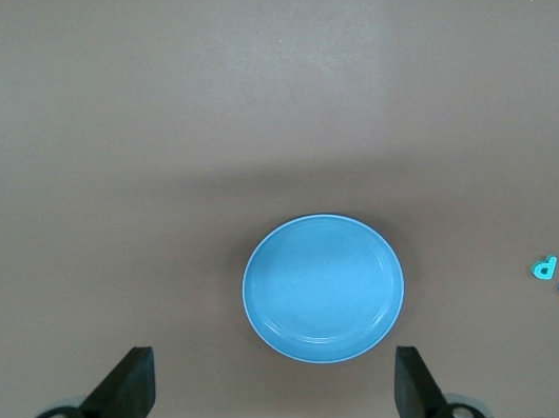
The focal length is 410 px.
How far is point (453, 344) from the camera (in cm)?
54.7
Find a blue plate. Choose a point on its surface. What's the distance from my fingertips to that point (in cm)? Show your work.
Where the fingertips would meet: at (276, 355), depth ≈ 16.4 cm
Blue plate: at (323, 283), depth ≈ 51.8 cm
Ahead = object depth - fingertip depth = 51.8 - 16.4 = 35.4 cm
Right of the fingertips ≈ 3.8 cm
Down from the fingertips ≈ 4.2 cm
Distance = sqrt(ahead^2 + right^2 + down^2) = sqrt(35.4^2 + 3.8^2 + 4.2^2) = 35.9 cm
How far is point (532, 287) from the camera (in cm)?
53.0
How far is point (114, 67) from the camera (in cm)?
45.8
